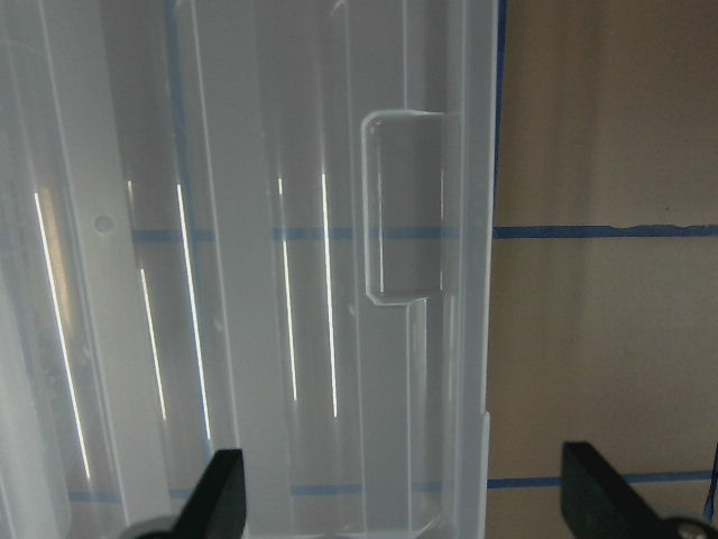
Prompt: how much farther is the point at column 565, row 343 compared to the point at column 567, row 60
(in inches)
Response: The point at column 565, row 343 is 2.4 in farther back.

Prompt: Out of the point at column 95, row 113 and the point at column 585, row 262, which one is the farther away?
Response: The point at column 585, row 262 is further.

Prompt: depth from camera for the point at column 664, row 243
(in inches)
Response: The depth is 17.3 in.

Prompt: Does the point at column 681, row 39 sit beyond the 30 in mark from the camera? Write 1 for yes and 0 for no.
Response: 0

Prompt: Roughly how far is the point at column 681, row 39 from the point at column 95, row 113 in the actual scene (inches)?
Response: 17.2 in

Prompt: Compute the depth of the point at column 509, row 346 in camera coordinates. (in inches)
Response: The camera is 18.0 in from the point at column 509, row 346.

